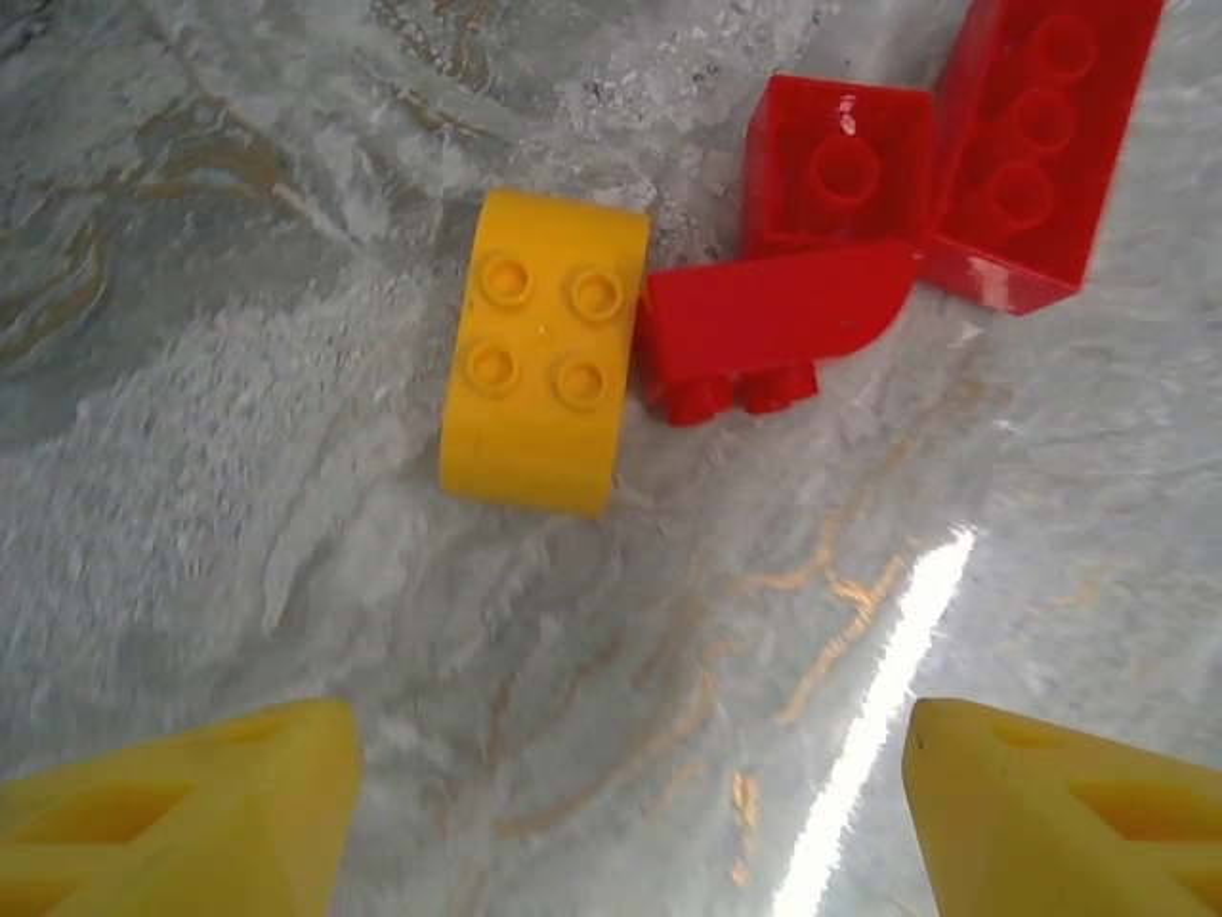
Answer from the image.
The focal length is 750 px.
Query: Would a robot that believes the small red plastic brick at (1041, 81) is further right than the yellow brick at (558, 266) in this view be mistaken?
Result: no
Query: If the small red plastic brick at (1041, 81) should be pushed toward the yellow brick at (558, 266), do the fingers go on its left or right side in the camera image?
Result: right
